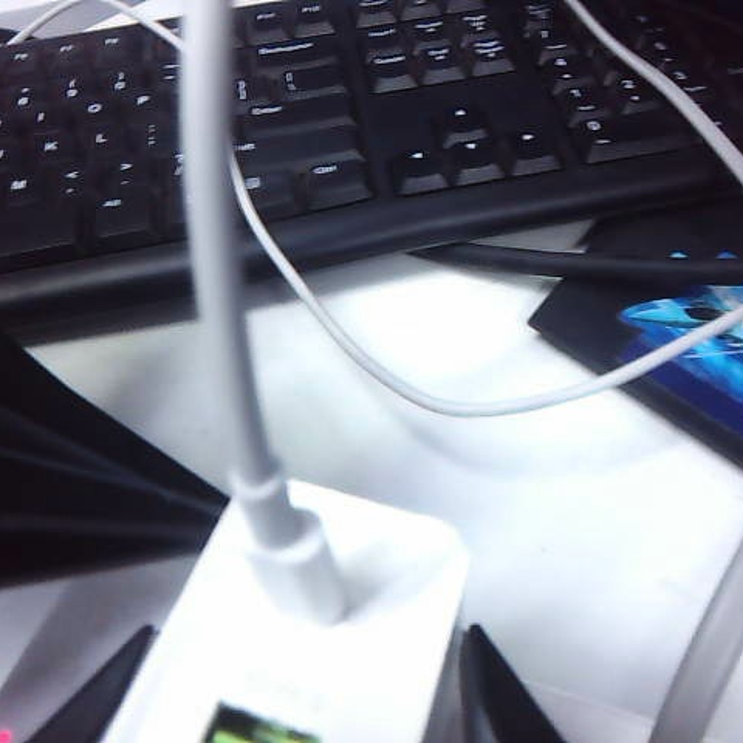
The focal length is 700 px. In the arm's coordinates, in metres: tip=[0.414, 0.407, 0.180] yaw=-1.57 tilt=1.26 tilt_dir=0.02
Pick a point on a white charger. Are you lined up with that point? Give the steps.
White charger: pixel (324, 652)
Spot straight below the gripper: (311, 643)
Error right in the image ≈ 0.004 m
Error up in the image ≈ -0.005 m
Image right, in the arm's axes = (cos(yaw), sin(yaw)) = (cos(-1.57), sin(-1.57)) = (0.001, -1.000)
Image up, in the arm's axes = (-sin(yaw), cos(yaw)) = (1.000, 0.001)
Move = error right · image right + error up · image up = 0.004 · (0.001, -1.000) + (-0.005) · (1.000, 0.001) = (-0.005, -0.004) m
New position = tip + move = (0.414, 0.407) + (-0.005, -0.004) = (0.409, 0.403) m
Distance to move = √((-0.005)² + (-0.004)²) = 0.006 m
Lined up (within 0.02 m)? 0.006 < 0.02, so yes
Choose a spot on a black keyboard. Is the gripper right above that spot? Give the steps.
Black keyboard: pixel (339, 126)
Spot straight below the gripper: (311, 643)
Error right in the image ≈ -0.011 m, after correcting for the viewing angle (in raw pixels, the point is right of the landing spot)
Error up in the image ≈ 0.196 m
Image right, in the arm's axes = (cos(yaw), sin(yaw)) = (cos(-1.57), sin(-1.57)) = (0.001, -1.000)
Image up, in the arm's axes = (-sin(yaw), cos(yaw)) = (1.000, 0.001)
Move = error right · image right + error up · image up = -0.011 · (0.001, -1.000) + 0.196 · (1.000, 0.001) = (0.196, 0.011) m
New position = tip + move = (0.414, 0.407) + (0.196, 0.011) = (0.610, 0.418) m
Distance to move = √(0.196² + 0.011²) = 0.196 m
Lined up (within 0.02 m)? 0.196 ≥ 0.02, so no
